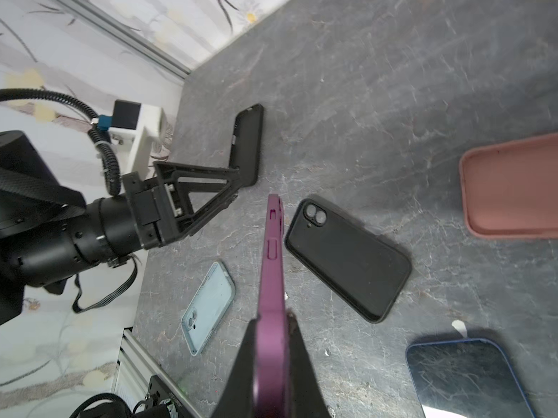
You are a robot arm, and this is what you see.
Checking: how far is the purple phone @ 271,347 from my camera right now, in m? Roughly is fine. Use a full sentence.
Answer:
The purple phone @ 271,347 is at a depth of 0.07 metres.
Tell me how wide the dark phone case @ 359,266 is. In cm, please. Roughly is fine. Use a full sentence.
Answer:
The breadth of the dark phone case @ 359,266 is about 8 centimetres.
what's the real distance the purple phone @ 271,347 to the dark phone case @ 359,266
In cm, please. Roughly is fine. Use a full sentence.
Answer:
From the purple phone @ 271,347 to the dark phone case @ 359,266 it is 23 centimetres.
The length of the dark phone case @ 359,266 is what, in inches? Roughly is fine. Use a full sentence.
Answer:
Tip to tip, the dark phone case @ 359,266 measures about 6 inches.
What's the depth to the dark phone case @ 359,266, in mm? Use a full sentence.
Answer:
The distance between the lens and the dark phone case @ 359,266 is 271 millimetres.
